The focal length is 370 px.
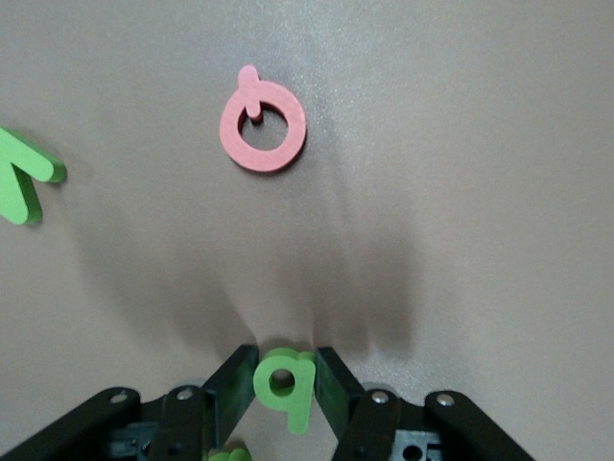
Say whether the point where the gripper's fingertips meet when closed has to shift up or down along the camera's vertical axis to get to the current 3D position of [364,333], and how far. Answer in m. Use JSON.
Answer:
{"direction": "up", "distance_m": 0.021}

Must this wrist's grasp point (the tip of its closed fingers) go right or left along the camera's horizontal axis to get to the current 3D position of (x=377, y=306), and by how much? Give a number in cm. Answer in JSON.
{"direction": "right", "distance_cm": 3.8}

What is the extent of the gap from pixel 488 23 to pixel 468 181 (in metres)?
0.059

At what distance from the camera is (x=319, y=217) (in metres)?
0.149

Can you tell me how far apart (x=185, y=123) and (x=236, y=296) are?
7.3 cm

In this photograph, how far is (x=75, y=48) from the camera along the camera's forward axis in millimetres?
146

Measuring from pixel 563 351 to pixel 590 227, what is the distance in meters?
0.051

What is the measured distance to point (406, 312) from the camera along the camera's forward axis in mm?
152

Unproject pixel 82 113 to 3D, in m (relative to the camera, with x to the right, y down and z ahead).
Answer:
(-0.092, -0.049, 0.149)

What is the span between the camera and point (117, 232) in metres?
0.153

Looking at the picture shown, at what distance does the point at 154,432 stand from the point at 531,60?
0.588 ft

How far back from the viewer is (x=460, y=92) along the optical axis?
142 millimetres

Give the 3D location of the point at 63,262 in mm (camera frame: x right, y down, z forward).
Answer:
(-104, 12, 156)

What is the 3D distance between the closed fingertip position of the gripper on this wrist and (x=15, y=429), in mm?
123

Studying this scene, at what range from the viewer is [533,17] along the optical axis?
5.43 inches

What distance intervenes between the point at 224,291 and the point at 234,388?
0.040m

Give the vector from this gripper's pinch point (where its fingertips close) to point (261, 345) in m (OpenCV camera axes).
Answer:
(-0.010, -0.016, -0.008)

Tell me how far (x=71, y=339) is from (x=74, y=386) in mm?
21

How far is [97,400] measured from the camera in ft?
0.349

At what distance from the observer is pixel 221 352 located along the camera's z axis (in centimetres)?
15.7

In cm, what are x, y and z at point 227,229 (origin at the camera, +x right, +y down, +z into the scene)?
(-3.3, -0.2, 15.1)

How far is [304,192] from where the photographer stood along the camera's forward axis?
0.487 ft
